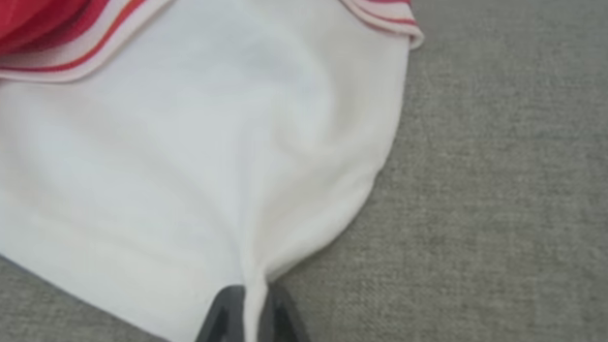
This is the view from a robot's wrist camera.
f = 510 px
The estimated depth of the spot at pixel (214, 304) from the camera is 3 in.
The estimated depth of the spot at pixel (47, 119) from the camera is 5 in.
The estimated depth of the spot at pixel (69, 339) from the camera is 4 in.
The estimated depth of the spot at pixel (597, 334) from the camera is 4 in.
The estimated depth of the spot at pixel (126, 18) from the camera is 6 in.
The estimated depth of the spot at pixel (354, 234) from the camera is 4 in.
